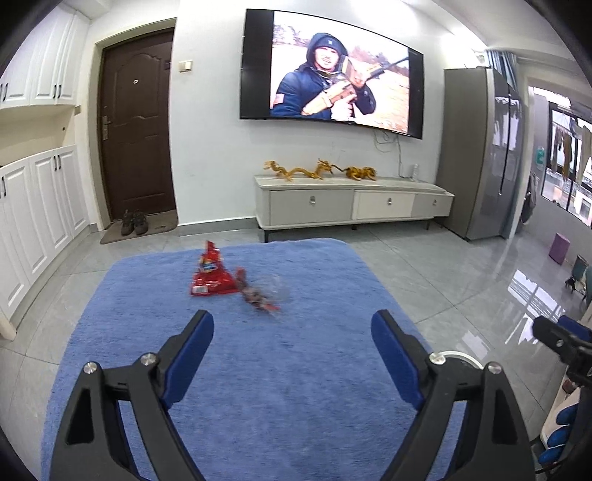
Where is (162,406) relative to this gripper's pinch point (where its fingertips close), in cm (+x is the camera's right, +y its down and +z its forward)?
(-4.2, 1.7, -7.8)

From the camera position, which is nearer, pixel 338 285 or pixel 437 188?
pixel 338 285

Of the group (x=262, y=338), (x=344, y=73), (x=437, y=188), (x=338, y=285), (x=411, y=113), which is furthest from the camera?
(x=437, y=188)

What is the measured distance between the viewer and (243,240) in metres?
1.560

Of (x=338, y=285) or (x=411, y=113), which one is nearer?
(x=338, y=285)

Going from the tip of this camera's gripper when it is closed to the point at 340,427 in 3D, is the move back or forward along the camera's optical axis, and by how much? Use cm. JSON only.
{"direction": "forward", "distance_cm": 5.5}

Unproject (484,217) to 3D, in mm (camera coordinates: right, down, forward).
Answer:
(1881, -316, 1630)

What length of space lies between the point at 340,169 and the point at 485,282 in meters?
1.370

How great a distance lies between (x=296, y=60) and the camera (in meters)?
1.123

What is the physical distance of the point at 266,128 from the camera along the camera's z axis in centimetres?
138.5

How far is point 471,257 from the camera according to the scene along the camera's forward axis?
148.9 cm

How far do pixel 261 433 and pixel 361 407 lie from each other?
0.115 metres

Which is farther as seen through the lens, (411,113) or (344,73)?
(411,113)

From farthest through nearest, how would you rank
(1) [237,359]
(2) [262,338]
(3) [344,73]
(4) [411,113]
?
1. (4) [411,113]
2. (3) [344,73]
3. (2) [262,338]
4. (1) [237,359]

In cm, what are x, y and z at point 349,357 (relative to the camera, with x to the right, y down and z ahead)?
(7.5, 14.4, 27.1)

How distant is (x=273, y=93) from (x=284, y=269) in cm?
129.7

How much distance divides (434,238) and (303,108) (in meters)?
1.524

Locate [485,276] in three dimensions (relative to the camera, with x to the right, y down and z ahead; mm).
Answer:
(1454, 203, 1242)

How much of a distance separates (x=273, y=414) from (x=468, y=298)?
1382 mm

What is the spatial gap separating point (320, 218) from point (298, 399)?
1.362 metres

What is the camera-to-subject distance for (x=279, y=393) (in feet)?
0.739

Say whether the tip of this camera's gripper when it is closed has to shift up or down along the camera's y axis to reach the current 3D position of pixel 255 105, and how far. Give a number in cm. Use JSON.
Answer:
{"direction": "up", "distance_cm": 94.8}

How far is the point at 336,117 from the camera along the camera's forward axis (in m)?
1.400

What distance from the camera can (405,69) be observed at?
1274 millimetres

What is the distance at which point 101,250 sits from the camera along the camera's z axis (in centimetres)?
135.1

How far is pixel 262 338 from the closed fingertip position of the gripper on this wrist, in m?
0.194

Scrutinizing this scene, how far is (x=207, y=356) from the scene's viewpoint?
0.263 m
